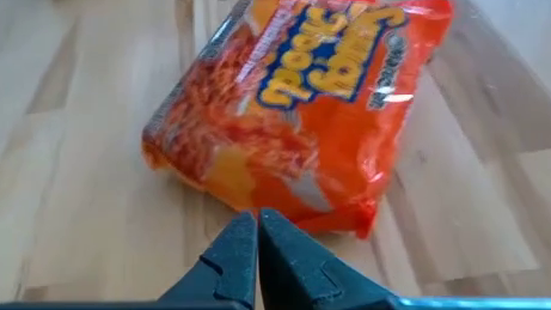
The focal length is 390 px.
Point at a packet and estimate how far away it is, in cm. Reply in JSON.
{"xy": [302, 103], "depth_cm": 17.3}
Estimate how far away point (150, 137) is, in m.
0.186
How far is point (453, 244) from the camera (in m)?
0.155
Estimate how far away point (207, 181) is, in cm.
17.3
